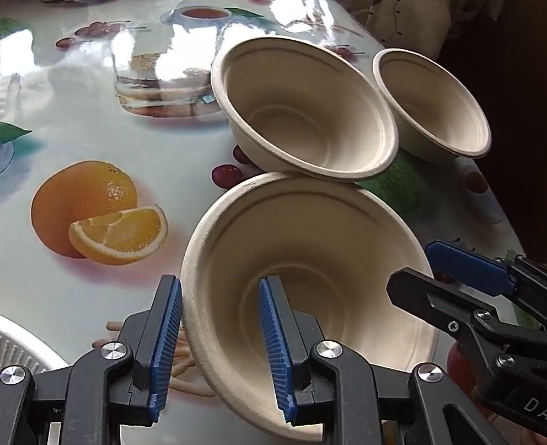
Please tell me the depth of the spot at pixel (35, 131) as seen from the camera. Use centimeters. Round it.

The camera is 18 centimeters from the spot at pixel (35, 131).

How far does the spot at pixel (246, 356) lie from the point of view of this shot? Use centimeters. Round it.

About 15 centimeters.

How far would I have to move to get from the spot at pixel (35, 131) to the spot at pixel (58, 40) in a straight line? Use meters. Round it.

approx 0.12 meters

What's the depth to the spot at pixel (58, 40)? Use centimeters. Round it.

Its depth is about 23 centimeters.

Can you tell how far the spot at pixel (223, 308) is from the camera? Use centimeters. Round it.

Roughly 15 centimeters.

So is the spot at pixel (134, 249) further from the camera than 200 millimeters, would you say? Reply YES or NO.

NO

